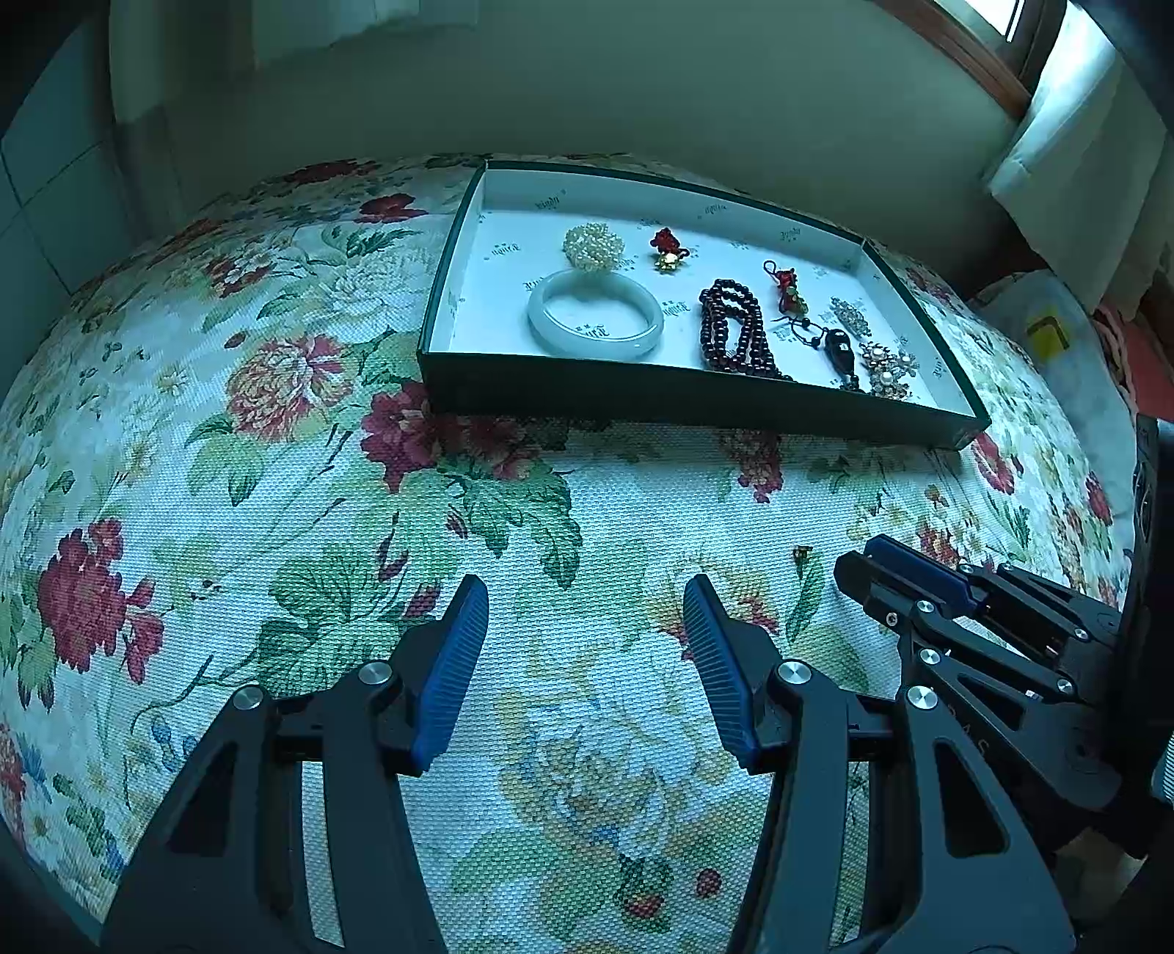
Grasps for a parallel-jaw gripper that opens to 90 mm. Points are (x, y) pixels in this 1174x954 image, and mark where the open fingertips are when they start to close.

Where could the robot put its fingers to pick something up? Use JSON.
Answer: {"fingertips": [[633, 237], [702, 273]]}

